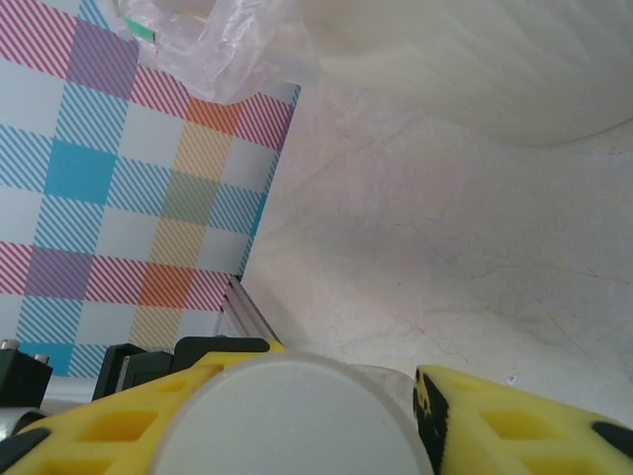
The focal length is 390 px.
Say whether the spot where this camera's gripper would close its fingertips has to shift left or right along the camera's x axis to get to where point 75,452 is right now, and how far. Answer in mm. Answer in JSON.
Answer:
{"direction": "left", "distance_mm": 37}

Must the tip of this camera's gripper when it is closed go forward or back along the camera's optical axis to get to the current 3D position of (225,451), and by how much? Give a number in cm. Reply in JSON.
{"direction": "back", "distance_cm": 3.6}

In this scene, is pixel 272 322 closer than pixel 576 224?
No

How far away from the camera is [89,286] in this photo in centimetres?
66.3

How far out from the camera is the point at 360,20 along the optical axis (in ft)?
0.51

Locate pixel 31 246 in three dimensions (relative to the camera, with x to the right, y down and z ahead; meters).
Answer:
(-0.440, 0.013, 0.603)

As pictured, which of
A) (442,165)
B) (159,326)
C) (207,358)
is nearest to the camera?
(207,358)

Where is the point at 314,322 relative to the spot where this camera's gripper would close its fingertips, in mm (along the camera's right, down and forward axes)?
(1, 73, 413)

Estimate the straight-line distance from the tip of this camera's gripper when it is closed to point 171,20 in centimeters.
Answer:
14.9

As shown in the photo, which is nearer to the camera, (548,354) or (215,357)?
(215,357)

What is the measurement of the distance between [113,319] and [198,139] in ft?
1.18

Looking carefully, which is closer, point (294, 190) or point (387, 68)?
point (387, 68)

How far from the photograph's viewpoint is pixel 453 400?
0.07 meters

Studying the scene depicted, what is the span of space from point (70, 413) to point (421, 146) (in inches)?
15.13

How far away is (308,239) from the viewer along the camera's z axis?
55.6 centimetres

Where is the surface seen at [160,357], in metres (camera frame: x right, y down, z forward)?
(-0.063, 0.050, 0.161)

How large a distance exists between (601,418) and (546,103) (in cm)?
20.2

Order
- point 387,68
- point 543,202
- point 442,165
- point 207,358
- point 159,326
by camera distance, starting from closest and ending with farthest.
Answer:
point 207,358, point 387,68, point 543,202, point 442,165, point 159,326

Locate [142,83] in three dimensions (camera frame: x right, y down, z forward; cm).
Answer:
(-26.4, -24.3, 60.4)

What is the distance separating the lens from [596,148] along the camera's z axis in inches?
10.16

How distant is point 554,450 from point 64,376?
79.2 cm

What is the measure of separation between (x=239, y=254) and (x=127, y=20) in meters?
0.63

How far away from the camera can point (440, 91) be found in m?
0.21

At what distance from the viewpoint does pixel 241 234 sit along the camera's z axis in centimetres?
76.3

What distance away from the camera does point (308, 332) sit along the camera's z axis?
1.684ft

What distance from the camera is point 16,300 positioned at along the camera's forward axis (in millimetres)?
617

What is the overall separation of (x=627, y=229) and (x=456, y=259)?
12.4 cm
